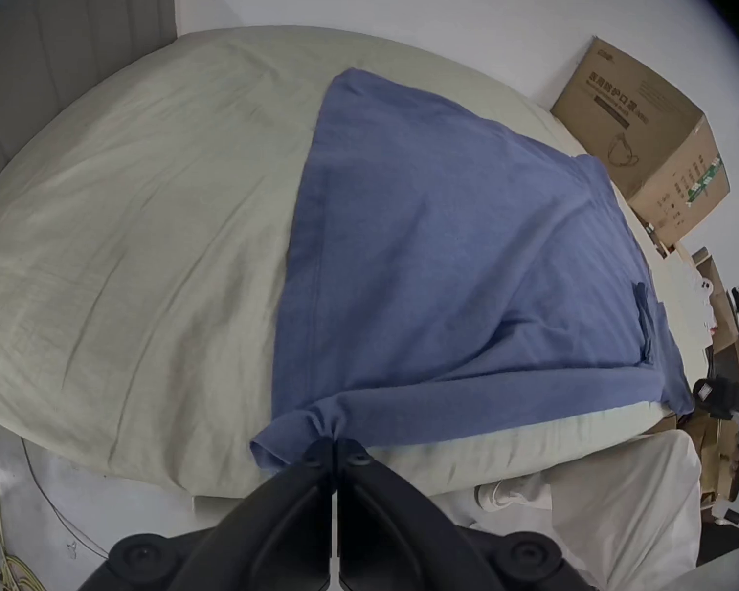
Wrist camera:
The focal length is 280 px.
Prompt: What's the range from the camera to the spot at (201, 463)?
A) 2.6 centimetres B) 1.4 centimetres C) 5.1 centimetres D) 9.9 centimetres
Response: D

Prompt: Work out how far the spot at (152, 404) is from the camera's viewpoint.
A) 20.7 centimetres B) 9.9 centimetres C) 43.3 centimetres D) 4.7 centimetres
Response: B

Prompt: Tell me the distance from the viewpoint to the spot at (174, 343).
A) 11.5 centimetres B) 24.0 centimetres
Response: A

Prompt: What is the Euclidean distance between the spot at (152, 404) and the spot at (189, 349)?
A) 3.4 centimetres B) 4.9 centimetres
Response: A

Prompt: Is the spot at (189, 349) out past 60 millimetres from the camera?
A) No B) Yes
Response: B

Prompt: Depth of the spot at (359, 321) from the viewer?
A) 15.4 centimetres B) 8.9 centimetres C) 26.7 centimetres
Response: A

